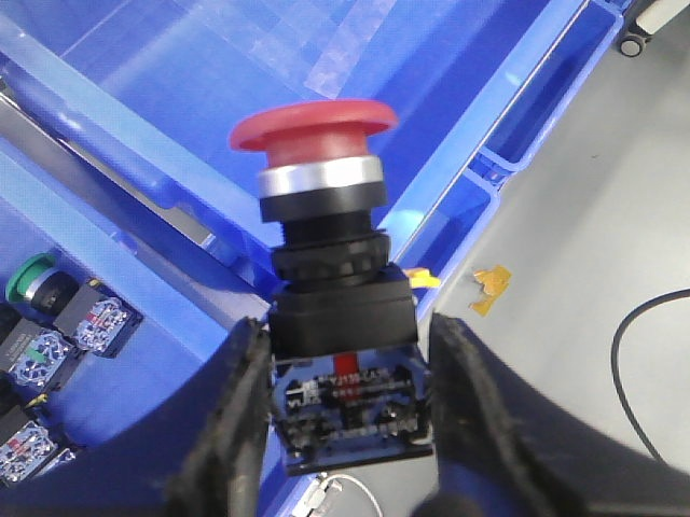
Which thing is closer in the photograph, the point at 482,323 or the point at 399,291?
the point at 399,291

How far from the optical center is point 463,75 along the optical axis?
469 mm

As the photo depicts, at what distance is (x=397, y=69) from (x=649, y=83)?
49.69 inches

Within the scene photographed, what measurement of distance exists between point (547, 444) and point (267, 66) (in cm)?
42.8

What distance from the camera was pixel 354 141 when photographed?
0.352ft

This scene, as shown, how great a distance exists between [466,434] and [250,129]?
0.230 ft

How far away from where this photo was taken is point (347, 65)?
461mm

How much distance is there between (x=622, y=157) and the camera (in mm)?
1350

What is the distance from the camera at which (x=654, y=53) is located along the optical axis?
146.9 cm

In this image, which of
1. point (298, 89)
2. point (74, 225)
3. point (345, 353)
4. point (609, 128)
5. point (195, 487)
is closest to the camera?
point (195, 487)

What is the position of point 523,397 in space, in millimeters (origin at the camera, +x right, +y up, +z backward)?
(28, -25, -83)

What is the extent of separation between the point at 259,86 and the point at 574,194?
1079 millimetres

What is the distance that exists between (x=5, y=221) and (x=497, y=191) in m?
0.70

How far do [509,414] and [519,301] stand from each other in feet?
3.97

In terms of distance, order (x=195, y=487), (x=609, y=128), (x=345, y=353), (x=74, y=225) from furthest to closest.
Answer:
(x=609, y=128)
(x=74, y=225)
(x=345, y=353)
(x=195, y=487)

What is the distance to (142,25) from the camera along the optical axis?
44.3cm

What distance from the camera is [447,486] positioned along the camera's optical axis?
0.10 metres

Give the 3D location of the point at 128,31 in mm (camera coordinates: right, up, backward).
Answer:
(-179, 167, -440)

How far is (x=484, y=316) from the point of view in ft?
3.95

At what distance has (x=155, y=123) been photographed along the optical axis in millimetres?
417

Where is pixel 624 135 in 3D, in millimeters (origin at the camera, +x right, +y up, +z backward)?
(718, 256, -1373)

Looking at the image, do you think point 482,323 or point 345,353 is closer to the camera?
point 345,353

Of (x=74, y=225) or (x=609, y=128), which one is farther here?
(x=609, y=128)
